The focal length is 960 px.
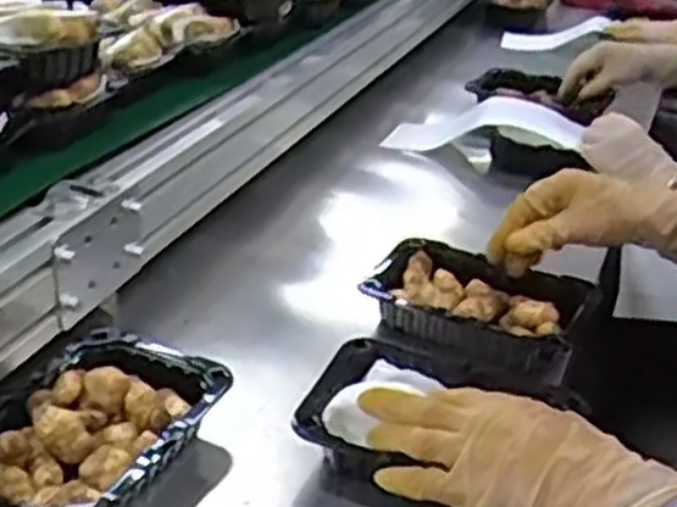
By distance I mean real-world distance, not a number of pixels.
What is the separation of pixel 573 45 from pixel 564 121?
0.544 m

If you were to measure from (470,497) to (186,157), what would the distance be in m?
0.428

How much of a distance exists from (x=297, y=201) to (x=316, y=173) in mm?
52

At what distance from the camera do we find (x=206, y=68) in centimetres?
98.0

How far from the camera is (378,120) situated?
131.6 cm

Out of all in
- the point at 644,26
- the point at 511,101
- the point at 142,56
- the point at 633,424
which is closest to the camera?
the point at 142,56

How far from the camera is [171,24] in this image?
964 mm

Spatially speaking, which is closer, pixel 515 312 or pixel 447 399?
pixel 447 399

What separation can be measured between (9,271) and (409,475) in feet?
1.013

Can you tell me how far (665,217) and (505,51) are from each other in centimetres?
88.7

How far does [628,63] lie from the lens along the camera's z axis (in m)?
1.225

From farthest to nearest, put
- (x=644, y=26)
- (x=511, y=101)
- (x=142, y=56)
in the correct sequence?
(x=644, y=26), (x=511, y=101), (x=142, y=56)

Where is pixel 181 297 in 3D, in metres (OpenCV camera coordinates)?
(-0.151, 0.043, 0.922)

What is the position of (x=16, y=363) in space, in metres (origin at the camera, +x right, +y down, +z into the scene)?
(-0.229, 0.078, 0.683)

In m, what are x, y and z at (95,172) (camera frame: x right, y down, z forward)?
(-0.199, -0.066, 0.785)

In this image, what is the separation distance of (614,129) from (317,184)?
0.340 m

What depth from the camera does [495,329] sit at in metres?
0.776

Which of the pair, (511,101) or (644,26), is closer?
(511,101)

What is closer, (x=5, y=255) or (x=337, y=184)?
(x=5, y=255)

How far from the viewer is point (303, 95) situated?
1100mm

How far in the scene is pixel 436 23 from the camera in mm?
1566

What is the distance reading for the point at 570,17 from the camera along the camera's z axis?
171.6cm

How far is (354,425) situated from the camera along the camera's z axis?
64.2 cm
